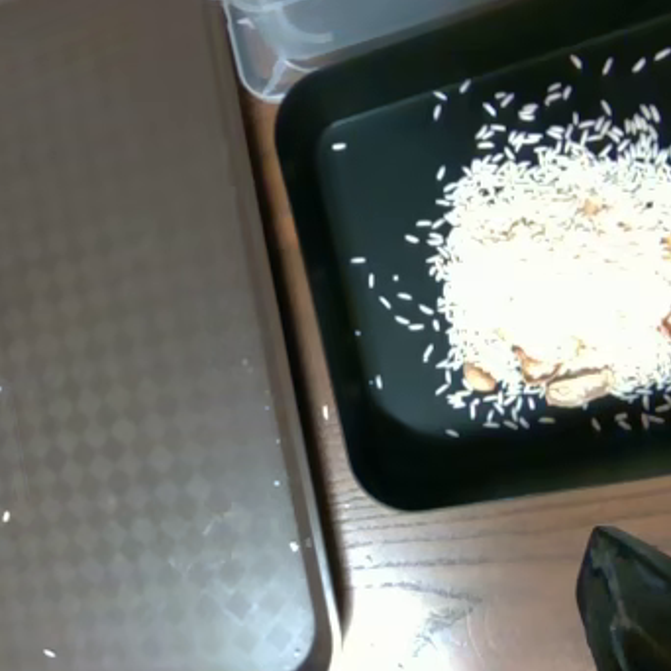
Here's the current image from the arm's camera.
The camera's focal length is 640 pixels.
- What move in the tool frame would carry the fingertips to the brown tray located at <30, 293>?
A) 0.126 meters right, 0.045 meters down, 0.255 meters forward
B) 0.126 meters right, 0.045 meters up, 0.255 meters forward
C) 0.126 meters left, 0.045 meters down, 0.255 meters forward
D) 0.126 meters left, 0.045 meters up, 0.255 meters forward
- C) 0.126 meters left, 0.045 meters down, 0.255 meters forward
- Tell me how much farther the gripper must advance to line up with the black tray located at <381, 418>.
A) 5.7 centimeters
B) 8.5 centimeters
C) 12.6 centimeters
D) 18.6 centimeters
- D) 18.6 centimeters
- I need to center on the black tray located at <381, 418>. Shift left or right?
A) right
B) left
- A) right
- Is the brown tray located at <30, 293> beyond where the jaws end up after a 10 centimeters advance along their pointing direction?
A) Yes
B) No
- A) Yes
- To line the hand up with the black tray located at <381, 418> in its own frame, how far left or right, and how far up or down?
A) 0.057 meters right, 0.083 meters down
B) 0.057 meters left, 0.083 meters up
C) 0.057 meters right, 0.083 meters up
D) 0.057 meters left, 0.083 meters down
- A) 0.057 meters right, 0.083 meters down
